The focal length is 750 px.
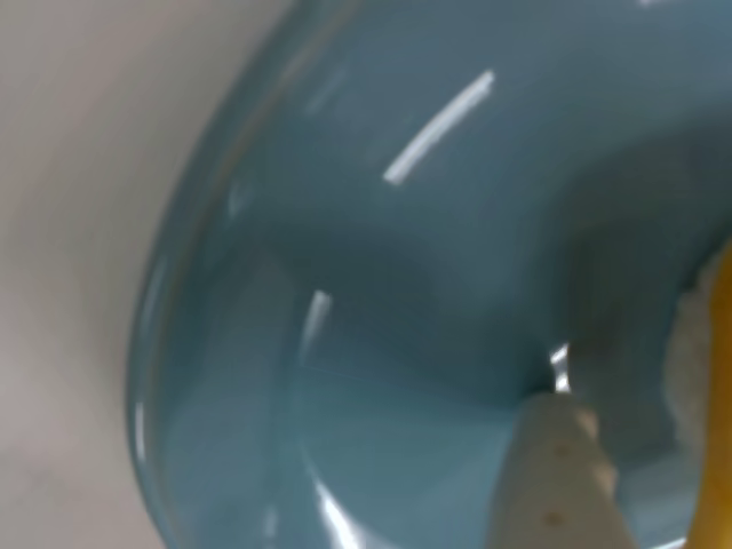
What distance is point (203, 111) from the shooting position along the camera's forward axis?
0.10m

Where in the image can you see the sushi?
[717,459]

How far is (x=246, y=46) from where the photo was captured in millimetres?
94

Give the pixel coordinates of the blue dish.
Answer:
(436,287)
